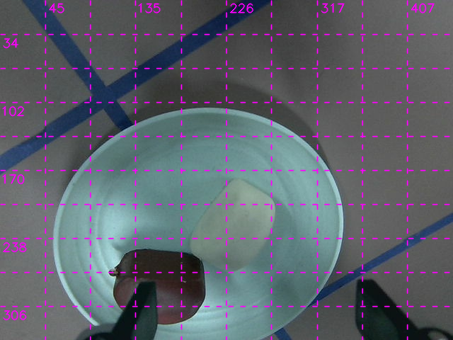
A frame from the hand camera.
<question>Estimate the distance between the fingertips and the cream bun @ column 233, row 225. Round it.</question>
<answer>7 cm.</answer>
